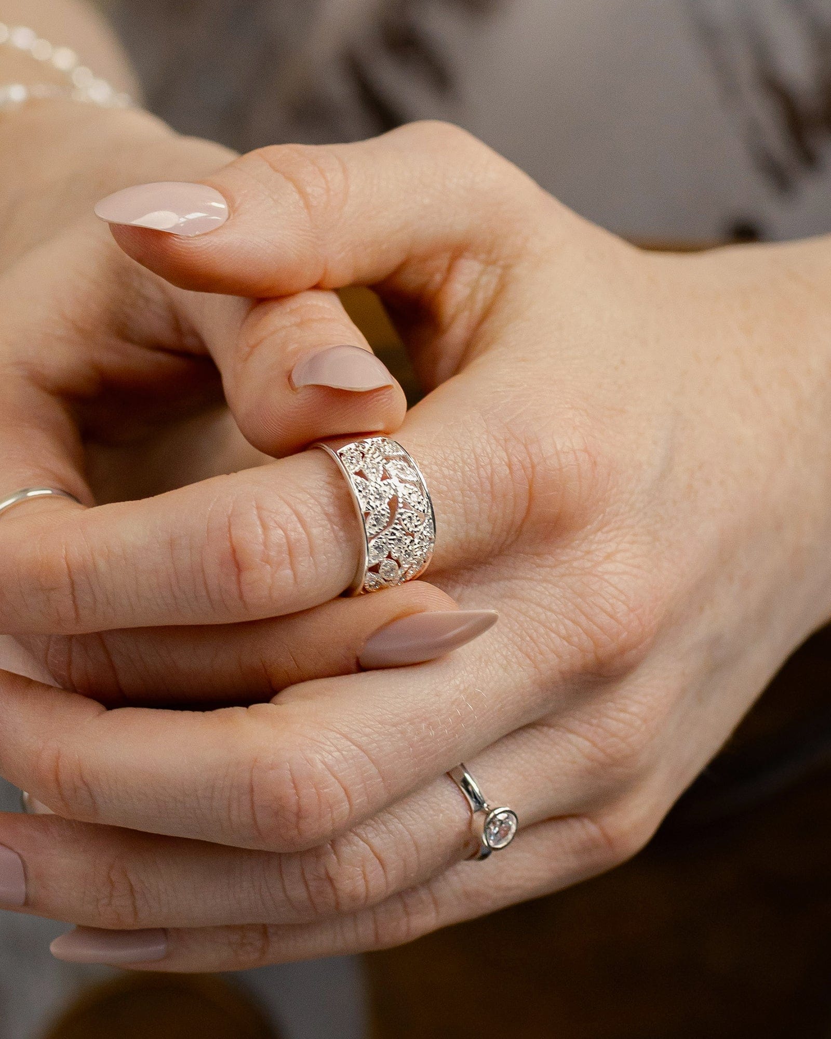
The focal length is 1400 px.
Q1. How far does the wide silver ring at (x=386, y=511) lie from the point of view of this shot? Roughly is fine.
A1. Approx. 18 cm.

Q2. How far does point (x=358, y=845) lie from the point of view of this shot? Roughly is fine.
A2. Approx. 19 cm.

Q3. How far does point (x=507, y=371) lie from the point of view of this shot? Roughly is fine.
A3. Approx. 20 cm.

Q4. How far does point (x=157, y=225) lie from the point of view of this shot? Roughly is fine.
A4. Approx. 18 cm.

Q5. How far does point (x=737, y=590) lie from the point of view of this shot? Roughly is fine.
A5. Approx. 23 cm.

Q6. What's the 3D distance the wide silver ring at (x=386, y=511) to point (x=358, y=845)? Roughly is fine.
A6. Approx. 5 cm.

